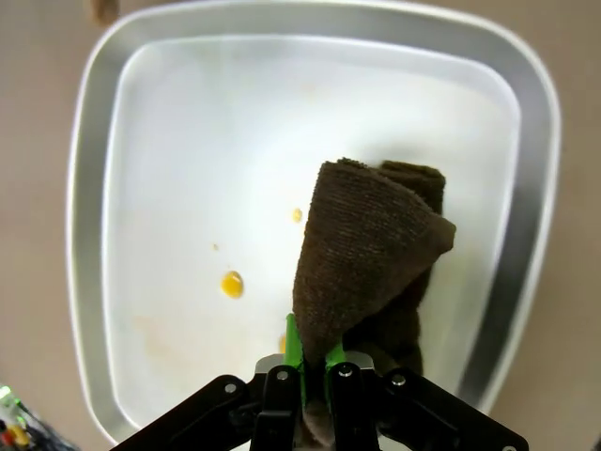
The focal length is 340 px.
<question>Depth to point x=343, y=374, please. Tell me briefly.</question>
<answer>The estimated depth of point x=343, y=374 from the camera is 10.2 cm.</answer>
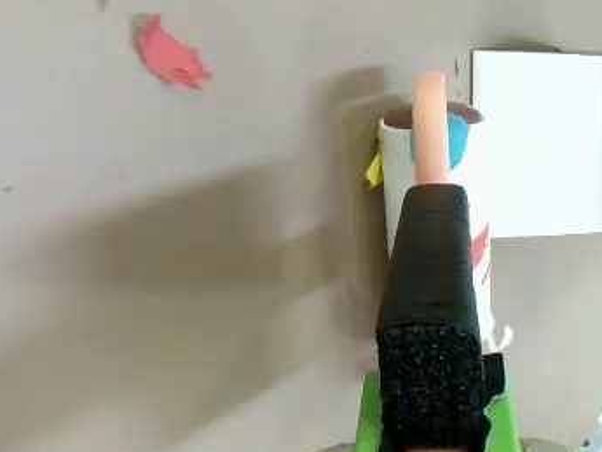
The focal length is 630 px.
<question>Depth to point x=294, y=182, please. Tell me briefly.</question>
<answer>The estimated depth of point x=294, y=182 from the camera is 23.2 cm.</answer>
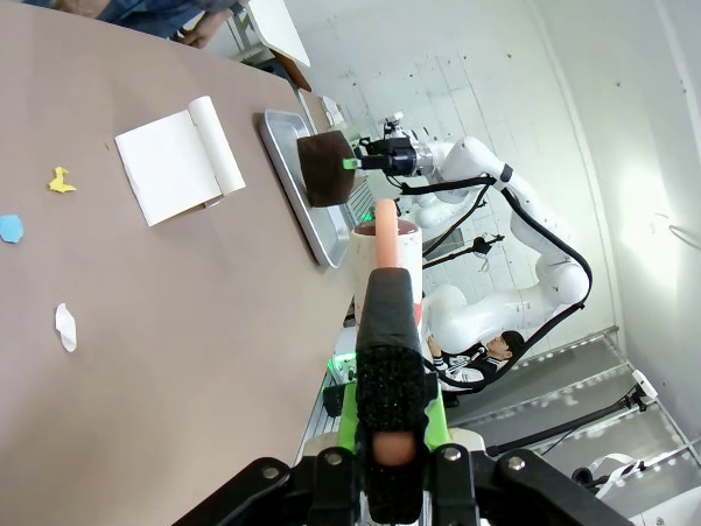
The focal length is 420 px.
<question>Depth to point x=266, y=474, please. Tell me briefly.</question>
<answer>The estimated depth of point x=266, y=474 from the camera is 9.1 cm.</answer>
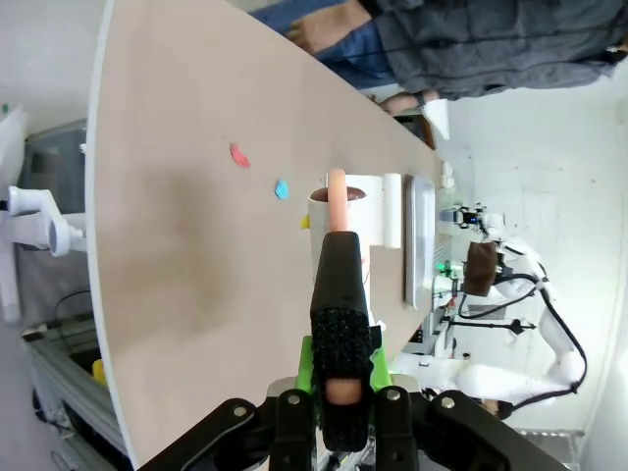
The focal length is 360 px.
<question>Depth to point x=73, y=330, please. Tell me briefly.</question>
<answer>The estimated depth of point x=73, y=330 from the camera is 80.9 cm.</answer>
